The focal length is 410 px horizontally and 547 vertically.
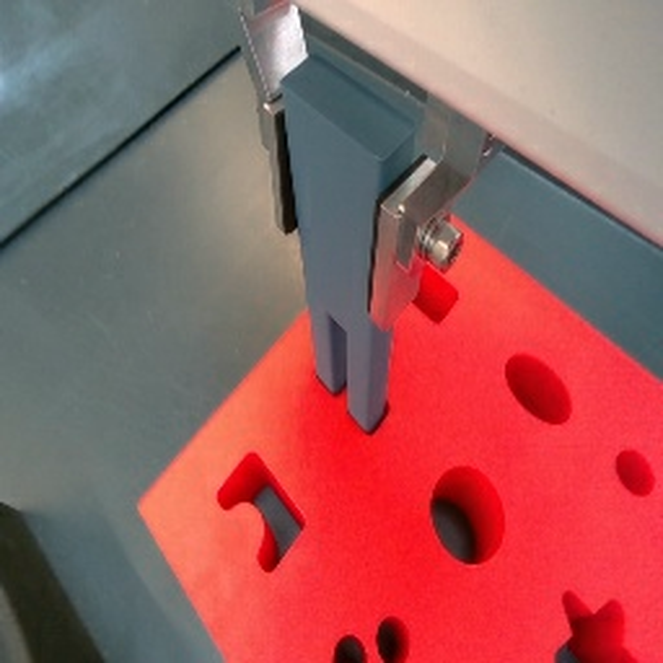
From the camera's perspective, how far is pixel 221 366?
11.44 inches

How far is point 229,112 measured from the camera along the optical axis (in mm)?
399

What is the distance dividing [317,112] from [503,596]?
175 mm

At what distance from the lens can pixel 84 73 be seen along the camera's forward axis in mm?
364

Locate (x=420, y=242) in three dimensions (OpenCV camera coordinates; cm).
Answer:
(2.6, -1.8, 10.7)

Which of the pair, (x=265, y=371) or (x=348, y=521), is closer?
(x=348, y=521)

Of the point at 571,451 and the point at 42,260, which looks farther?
the point at 42,260

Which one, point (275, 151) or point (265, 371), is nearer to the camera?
point (275, 151)

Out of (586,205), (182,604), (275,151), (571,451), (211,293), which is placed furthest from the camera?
(586,205)

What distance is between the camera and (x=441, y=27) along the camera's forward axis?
0.072m

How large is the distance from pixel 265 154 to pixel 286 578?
28.3cm

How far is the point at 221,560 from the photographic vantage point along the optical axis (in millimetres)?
193

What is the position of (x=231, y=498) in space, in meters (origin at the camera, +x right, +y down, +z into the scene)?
(-0.050, 0.069, 0.220)

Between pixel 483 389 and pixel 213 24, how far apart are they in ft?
1.280

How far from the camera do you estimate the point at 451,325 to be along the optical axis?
239 mm

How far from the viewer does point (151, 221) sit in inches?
13.66

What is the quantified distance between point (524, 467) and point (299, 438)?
0.116 m

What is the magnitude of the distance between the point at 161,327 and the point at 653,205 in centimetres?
30.0

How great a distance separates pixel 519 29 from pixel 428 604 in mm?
176

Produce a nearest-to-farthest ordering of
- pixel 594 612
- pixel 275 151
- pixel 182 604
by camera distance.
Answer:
pixel 275 151 → pixel 594 612 → pixel 182 604

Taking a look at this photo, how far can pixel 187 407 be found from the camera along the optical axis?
0.914 ft

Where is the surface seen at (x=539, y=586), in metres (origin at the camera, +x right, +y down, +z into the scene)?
(0.099, 0.088, 0.183)

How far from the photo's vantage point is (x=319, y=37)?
443mm
